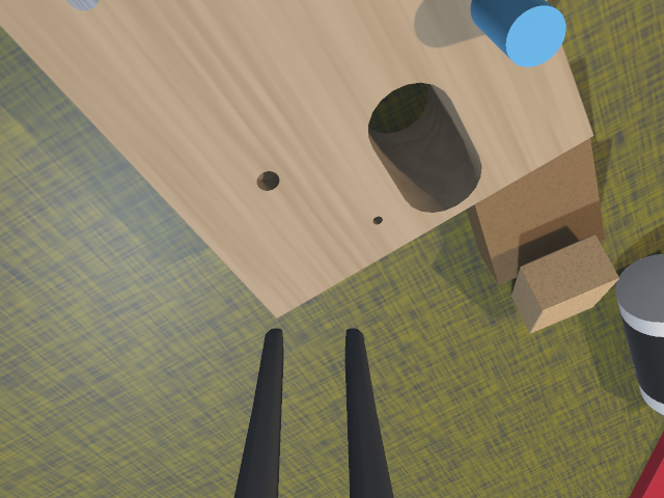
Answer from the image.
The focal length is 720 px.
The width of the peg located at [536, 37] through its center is 20 millimetres.
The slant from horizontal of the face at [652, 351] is 51 deg.
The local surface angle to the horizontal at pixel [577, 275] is 58 deg.
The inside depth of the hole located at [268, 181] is 8 millimetres.
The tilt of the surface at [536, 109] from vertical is 90 deg.
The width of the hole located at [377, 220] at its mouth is 4 millimetres.
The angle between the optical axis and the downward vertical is 40 deg.
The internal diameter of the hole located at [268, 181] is 9 millimetres.
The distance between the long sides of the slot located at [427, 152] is 35 millimetres.
